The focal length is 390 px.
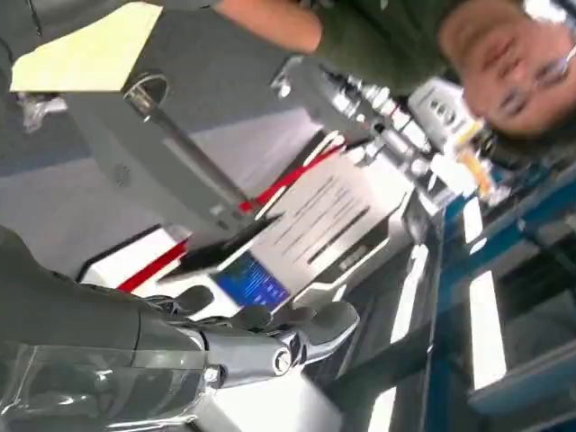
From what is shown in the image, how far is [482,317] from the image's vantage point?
3.14 m

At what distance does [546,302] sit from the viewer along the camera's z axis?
3040 millimetres

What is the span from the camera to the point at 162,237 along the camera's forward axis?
152.99 inches

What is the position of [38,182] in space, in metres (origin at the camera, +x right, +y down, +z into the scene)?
(-1.284, -0.174, 1.906)

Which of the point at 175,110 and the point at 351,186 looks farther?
the point at 351,186

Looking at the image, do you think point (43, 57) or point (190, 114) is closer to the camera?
point (43, 57)

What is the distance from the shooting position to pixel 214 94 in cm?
284.6

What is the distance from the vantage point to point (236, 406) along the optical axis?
131.20 inches

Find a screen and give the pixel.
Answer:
(247,279)

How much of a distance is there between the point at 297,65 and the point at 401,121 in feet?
5.77

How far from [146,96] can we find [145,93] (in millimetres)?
28

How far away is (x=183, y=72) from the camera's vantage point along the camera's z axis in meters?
2.32

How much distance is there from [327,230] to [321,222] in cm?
16.0

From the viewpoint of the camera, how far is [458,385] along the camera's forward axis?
2.87 meters

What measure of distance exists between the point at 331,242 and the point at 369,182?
1191mm

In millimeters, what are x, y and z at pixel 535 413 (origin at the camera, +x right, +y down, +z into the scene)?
(1381, 1109, 2249)

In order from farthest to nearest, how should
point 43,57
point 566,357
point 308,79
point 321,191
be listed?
point 321,191 > point 308,79 > point 566,357 > point 43,57

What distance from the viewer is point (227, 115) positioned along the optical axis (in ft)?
10.85
